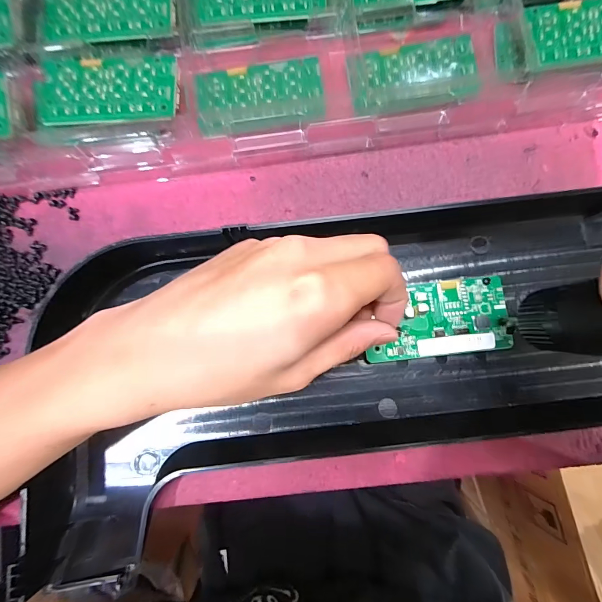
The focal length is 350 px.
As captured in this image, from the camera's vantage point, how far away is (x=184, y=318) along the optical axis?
5.31 inches

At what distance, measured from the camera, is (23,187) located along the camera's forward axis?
24.7 cm

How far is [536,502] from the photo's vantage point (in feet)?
1.664

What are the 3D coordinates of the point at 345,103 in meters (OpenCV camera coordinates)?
(0.033, -0.146, 0.258)

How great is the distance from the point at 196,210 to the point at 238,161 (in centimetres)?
4.8

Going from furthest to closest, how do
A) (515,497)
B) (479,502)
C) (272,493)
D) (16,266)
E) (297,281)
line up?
(479,502) > (515,497) > (16,266) > (272,493) > (297,281)

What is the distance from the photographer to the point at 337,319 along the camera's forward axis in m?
0.132

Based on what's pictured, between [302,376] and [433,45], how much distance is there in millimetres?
266

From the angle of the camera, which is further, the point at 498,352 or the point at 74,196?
the point at 74,196

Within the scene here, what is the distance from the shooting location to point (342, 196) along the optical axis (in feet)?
0.835

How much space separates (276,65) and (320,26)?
0.148ft

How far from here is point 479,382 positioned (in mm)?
223

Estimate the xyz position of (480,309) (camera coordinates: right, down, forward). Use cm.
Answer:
(11.8, 0.6, 22.8)

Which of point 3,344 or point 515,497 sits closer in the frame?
point 3,344

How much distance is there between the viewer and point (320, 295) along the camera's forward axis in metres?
0.127

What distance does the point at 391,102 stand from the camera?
0.258 m

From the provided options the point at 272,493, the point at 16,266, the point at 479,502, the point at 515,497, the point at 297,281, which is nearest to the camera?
the point at 297,281

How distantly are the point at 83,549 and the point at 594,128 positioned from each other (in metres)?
0.442

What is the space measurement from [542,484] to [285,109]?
1.897 feet

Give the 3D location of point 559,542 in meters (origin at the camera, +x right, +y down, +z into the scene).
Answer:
(0.353, 0.330, 0.475)

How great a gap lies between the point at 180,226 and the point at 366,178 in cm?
14.0

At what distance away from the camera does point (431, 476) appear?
223 millimetres

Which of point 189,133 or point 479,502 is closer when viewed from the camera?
point 189,133
